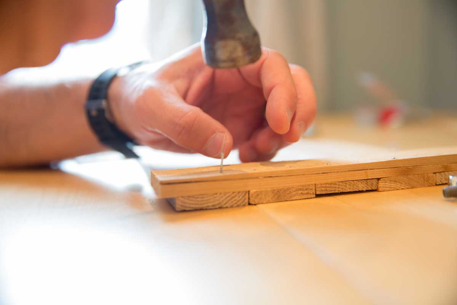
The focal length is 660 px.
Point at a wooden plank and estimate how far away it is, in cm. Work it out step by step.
Position in the image: (210, 201)
Edges: (171, 203), (247, 198)
Apparent span = √((247 − 171)² + (203 − 198)²) = 76 px
True span ≈ 4.2 cm
Distance from the camera = focal length × true span ÷ apparent span = 660 × 4.2 ÷ 76 = 36.5 cm
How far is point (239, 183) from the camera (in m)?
0.368
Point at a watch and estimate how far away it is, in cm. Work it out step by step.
Position in the image: (103, 110)
Edges: (103, 73), (112, 148)
Apparent span = √((112 − 103)² + (148 − 73)²) = 76 px
True span ≈ 5.7 cm
Distance from the camera = focal length × true span ÷ apparent span = 660 × 5.7 ÷ 76 = 49.5 cm
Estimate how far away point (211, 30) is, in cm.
35.8
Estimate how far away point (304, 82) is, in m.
0.445
